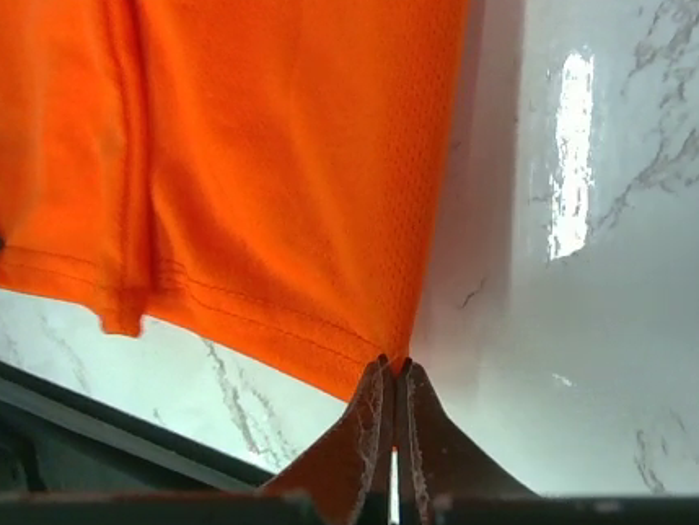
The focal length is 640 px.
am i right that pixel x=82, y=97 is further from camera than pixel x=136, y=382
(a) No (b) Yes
a
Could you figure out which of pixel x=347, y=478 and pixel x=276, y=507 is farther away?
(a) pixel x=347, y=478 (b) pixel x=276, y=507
a
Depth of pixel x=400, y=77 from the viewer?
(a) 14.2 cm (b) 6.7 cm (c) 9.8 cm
a
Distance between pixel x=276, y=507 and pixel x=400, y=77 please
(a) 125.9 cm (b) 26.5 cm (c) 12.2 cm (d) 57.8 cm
c
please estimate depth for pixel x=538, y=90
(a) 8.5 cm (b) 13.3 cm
b
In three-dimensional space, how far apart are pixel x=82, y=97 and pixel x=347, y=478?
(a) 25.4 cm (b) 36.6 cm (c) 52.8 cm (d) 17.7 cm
d
